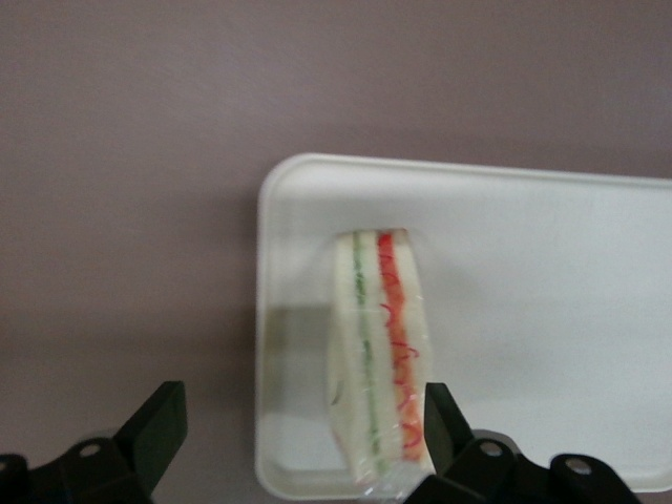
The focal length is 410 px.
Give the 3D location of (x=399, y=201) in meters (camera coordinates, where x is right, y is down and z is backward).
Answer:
(0.041, -0.038, -0.273)

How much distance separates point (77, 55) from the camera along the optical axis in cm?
23.6

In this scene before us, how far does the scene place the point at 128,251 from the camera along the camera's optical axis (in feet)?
0.880

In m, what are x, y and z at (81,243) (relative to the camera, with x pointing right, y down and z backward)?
(-0.168, -0.009, -0.264)

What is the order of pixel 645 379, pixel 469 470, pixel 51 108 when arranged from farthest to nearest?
pixel 645 379 → pixel 51 108 → pixel 469 470

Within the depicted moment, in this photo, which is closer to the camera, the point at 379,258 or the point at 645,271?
the point at 379,258

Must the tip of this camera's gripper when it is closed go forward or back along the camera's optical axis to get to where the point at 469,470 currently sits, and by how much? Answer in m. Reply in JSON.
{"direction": "back", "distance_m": 0.068}

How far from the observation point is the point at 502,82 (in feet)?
0.857

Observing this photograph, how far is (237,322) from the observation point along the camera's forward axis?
0.944 feet

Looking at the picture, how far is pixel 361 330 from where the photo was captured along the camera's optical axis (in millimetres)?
238

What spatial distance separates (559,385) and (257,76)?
0.321m

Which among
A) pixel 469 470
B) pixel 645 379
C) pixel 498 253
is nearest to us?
pixel 469 470

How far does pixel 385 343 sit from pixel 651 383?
10.16 inches

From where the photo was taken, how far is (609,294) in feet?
1.010

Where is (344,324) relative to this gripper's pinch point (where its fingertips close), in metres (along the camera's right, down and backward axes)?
(0.016, -0.012, -0.078)

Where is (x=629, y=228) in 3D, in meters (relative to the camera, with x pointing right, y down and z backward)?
(0.212, -0.021, -0.295)

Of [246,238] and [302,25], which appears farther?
[246,238]

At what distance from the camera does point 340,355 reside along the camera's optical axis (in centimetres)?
24.1

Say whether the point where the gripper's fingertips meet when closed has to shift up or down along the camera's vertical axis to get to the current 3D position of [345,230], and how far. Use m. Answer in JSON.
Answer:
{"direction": "up", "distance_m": 0.071}

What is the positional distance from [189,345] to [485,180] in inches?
9.30

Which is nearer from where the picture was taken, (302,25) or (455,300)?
(302,25)

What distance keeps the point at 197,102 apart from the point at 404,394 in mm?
210

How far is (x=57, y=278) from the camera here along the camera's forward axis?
268mm

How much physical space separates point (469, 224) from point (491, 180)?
0.108 ft

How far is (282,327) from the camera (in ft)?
0.950

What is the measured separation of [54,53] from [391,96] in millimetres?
200

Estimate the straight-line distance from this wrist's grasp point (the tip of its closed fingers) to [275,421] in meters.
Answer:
0.166
